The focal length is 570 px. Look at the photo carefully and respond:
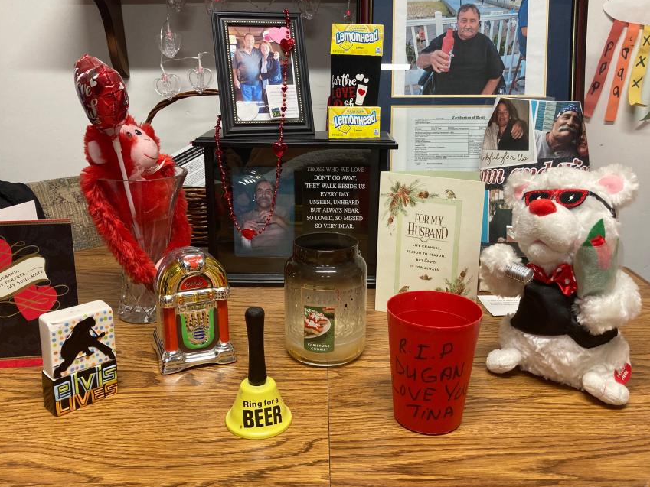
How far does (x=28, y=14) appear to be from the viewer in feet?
5.01

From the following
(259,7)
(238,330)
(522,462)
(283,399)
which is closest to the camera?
(522,462)

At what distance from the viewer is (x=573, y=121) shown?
46.3 inches

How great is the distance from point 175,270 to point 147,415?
0.20 meters

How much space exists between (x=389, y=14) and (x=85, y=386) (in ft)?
3.26

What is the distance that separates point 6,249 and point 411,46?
3.04 ft

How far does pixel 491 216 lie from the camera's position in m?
1.22

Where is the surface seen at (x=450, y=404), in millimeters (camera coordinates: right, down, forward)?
(150, 192, 683)

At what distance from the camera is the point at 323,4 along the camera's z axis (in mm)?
1459

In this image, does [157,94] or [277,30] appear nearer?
[277,30]

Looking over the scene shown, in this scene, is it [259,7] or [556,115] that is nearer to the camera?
[556,115]

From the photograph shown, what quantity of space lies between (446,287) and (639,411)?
0.36 m

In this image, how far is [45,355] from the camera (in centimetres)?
72

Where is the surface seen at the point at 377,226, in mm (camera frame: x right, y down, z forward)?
(102, -33, 1096)

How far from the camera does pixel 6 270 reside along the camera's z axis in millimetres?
818

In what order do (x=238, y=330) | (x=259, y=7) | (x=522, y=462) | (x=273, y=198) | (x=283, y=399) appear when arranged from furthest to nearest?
(x=259, y=7), (x=273, y=198), (x=238, y=330), (x=283, y=399), (x=522, y=462)

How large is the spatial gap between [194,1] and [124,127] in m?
0.69

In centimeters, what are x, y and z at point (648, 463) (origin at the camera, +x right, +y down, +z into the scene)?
(36, 24, 64)

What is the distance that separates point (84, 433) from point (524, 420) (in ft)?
1.79

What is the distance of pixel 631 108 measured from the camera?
1470 millimetres

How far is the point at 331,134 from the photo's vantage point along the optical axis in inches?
43.8

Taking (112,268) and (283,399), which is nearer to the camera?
(283,399)

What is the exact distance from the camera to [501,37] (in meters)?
1.28
